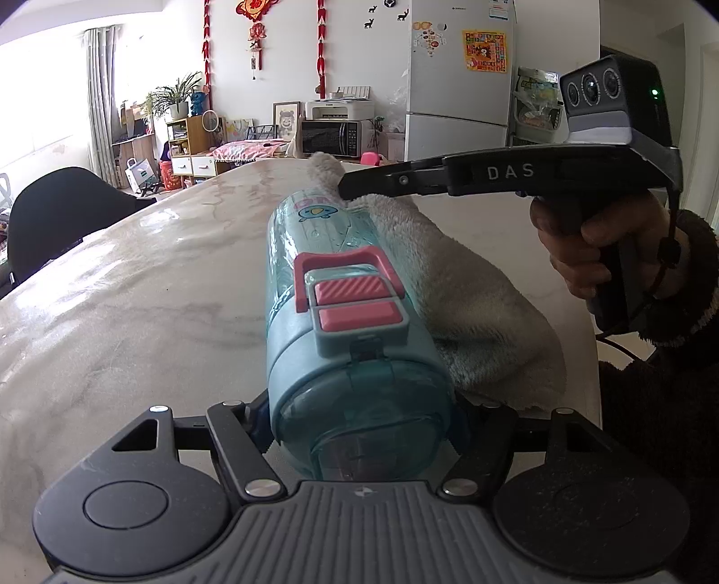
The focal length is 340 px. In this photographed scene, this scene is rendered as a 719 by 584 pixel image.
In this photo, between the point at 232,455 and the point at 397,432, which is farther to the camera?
the point at 397,432

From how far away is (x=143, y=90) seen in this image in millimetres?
2615

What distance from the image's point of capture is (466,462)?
72mm

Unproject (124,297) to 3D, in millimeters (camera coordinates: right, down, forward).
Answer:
(-250, -23, 282)

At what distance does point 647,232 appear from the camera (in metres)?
0.134

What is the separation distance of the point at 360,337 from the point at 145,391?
18.0 centimetres

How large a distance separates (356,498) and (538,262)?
1.101 ft

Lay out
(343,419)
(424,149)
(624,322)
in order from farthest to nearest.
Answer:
(424,149) → (624,322) → (343,419)

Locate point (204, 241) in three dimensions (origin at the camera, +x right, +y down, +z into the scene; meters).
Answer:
(-0.202, -0.099, 0.380)

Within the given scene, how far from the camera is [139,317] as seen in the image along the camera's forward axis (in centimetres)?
25.5

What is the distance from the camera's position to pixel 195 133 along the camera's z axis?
2.530 m

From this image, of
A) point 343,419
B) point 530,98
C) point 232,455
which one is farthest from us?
point 530,98

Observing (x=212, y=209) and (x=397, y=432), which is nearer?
(x=397, y=432)

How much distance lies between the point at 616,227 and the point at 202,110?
3.520 meters

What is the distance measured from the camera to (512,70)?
114.5 centimetres

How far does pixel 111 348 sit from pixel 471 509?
287 millimetres

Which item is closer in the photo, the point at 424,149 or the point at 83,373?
the point at 83,373

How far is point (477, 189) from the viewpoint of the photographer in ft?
0.422

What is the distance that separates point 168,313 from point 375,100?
2.332m

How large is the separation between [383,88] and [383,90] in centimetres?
1.4

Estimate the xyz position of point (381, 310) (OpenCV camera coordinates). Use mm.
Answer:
(5, -3, 104)

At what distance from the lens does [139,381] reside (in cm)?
19.7

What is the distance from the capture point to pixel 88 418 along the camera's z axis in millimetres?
166
